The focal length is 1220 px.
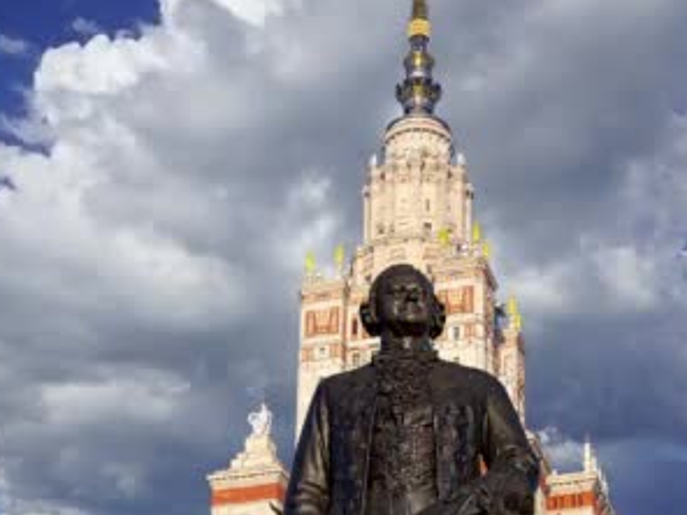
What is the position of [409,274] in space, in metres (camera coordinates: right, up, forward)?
(0.64, -0.17, 11.87)

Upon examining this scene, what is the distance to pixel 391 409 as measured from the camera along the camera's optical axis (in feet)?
36.9

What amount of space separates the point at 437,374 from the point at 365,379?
0.69 m

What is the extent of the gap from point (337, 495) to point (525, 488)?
5.59ft

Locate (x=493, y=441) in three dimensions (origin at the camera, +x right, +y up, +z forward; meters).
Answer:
(1.38, -1.70, 11.23)

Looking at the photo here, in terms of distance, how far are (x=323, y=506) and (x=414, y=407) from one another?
48.8 inches

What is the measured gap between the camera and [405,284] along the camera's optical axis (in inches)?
462

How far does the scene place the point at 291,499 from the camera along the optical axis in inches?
442

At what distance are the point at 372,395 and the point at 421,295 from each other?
1094mm

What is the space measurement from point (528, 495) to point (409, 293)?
2245 mm

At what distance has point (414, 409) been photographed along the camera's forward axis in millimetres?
11201

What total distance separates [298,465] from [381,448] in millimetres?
845

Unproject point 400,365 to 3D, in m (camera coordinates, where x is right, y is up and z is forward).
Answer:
(0.53, -1.02, 11.48)

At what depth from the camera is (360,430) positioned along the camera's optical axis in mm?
11176

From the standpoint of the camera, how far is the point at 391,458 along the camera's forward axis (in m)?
11.1

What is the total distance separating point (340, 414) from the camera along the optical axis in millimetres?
11428

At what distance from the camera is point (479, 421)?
36.9 feet

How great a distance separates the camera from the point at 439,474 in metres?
10.9
